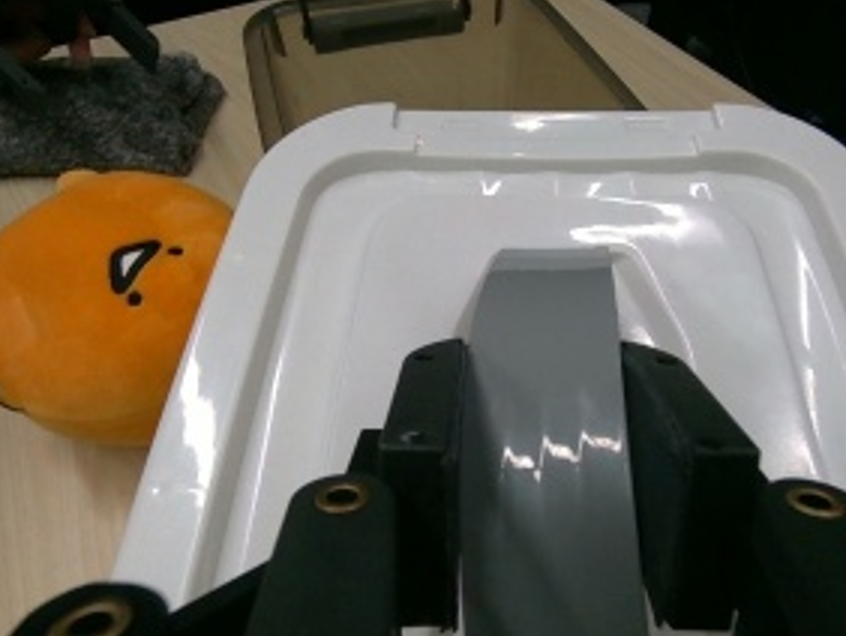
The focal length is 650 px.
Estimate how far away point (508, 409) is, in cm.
8.8
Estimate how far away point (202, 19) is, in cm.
61.9
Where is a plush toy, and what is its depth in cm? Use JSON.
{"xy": [70, 316], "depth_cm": 26.3}
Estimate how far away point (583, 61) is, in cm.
32.5
